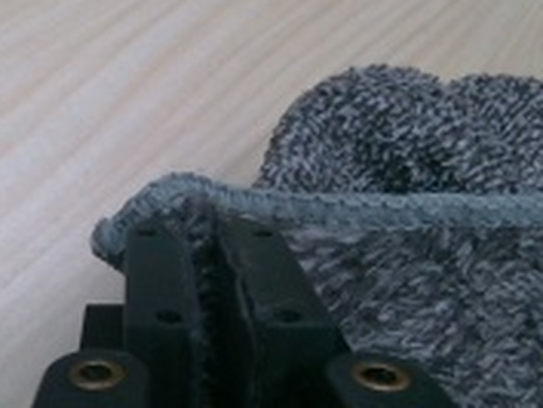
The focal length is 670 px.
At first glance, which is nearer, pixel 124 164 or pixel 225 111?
pixel 124 164

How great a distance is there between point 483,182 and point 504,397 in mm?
54

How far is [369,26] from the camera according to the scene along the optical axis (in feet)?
0.857

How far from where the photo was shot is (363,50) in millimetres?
253

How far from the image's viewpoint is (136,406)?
0.065 m

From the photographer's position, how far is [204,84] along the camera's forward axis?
0.224 metres

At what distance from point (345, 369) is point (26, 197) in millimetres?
134

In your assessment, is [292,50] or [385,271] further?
[292,50]

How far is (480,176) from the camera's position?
0.187 metres

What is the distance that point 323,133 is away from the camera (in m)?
0.181

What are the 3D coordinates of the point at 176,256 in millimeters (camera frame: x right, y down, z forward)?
(-14, 8, 100)

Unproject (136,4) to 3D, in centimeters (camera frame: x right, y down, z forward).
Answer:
(-4.8, -7.1, 23.7)

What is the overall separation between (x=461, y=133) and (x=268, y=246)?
10.6cm

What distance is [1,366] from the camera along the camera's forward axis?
6.11 inches

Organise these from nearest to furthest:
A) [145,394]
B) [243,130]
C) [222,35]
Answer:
[145,394], [243,130], [222,35]

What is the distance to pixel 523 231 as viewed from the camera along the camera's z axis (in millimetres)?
170
